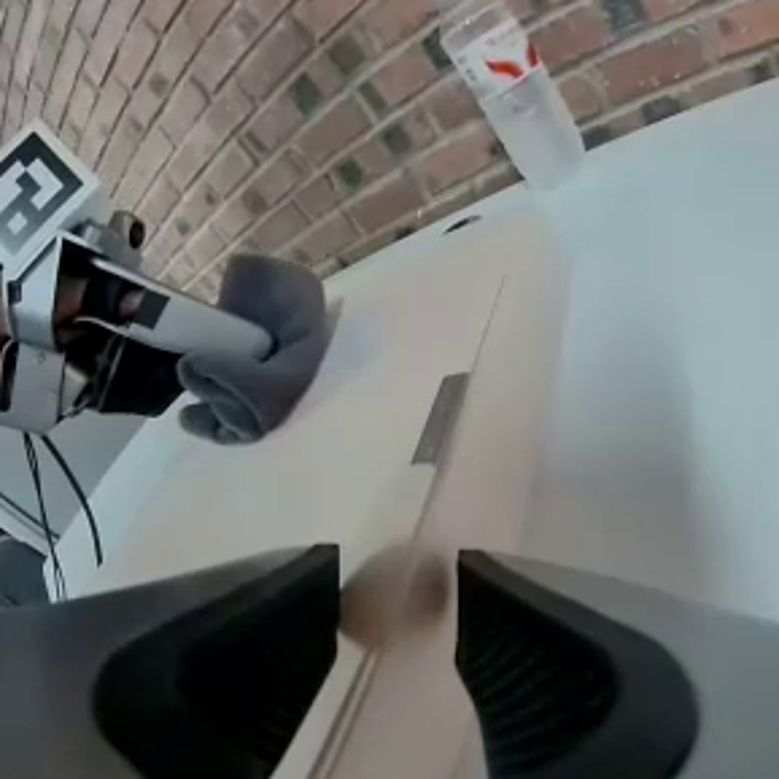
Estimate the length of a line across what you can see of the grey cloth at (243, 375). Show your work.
True size ≈ 12.0 cm
Opposite edges: (211, 440), (299, 264)
Apparent size = sqrt((299 - 211)^2 + (440 - 264)^2) = 197 px
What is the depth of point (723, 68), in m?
0.291
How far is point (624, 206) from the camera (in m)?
0.277
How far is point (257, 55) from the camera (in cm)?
44.0
